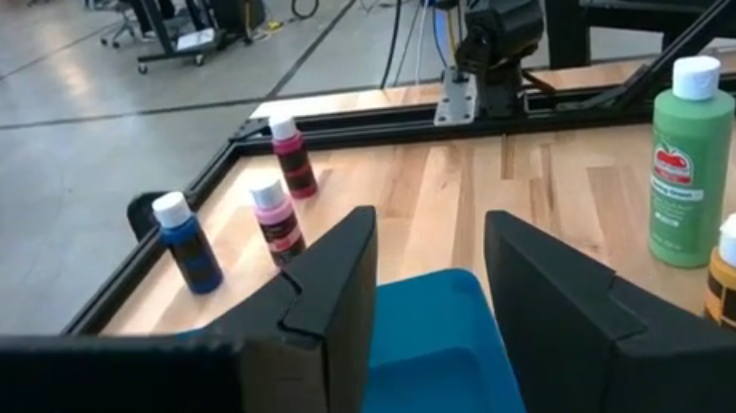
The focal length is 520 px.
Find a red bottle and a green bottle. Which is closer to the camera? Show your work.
Red bottle: pixel (288, 140), depth ≈ 57.2 cm
Green bottle: pixel (693, 108), depth ≈ 34.6 cm
Compare the depths: 34.6 < 57.2
Closer to the camera: green bottle
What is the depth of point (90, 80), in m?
4.27
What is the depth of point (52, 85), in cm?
435.6
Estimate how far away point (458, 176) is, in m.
0.58
